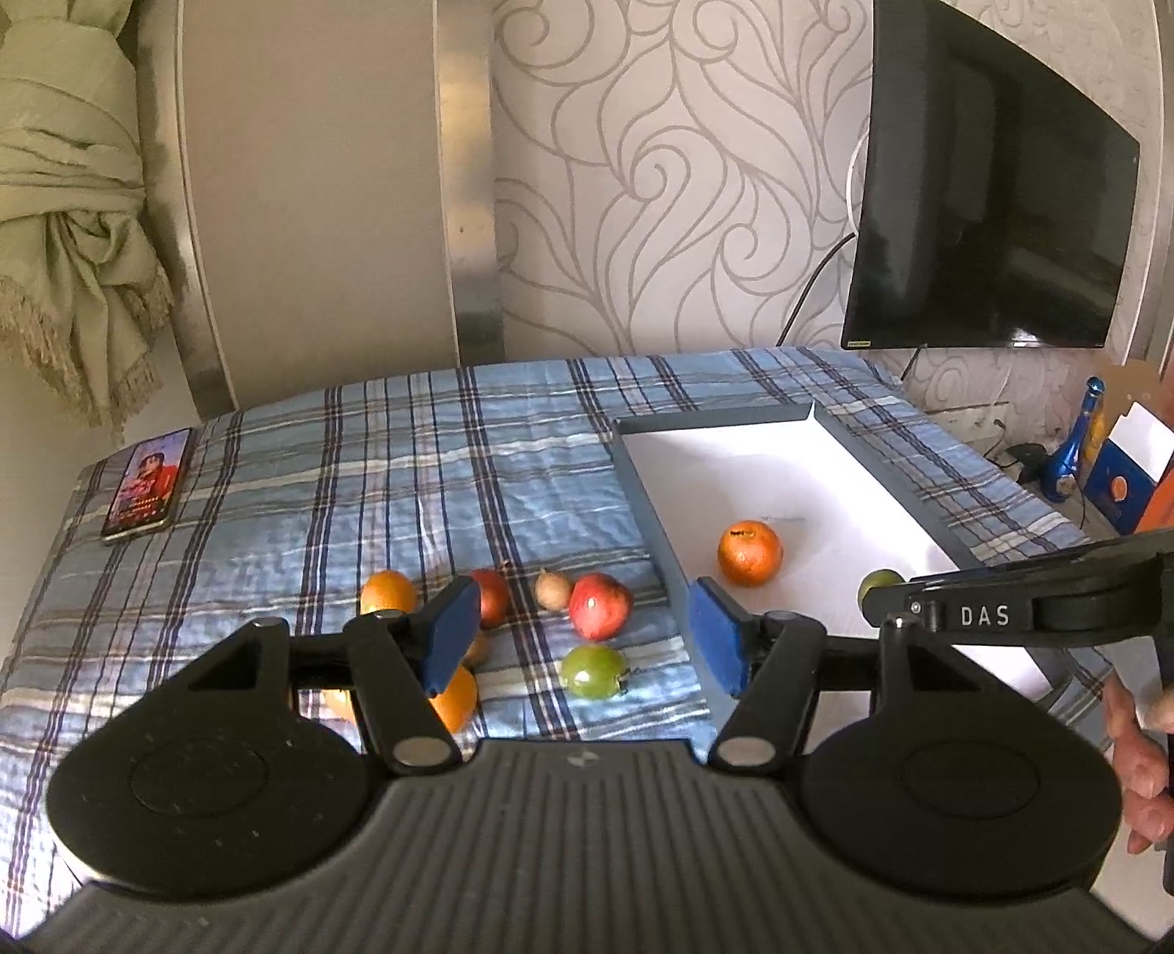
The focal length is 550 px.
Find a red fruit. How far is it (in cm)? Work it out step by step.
Position in the image: (601, 601)
Edge pixels: (570, 598), (627, 617)
Span in pixels = √((627 - 570)² + (617 - 598)²) = 60 px
Physical span ≈ 3.1 cm
Depth = focal length · physical span / span in pixels = 550 · 3.1 / 60 = 28.4 cm
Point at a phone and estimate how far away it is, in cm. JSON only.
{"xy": [148, 488], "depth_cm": 37.5}
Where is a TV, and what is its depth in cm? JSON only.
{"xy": [1000, 183], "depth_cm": 58.0}
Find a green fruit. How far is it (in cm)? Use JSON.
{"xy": [593, 671], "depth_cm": 24.2}
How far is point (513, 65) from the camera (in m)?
0.48
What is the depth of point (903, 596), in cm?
18.9
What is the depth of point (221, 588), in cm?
29.8
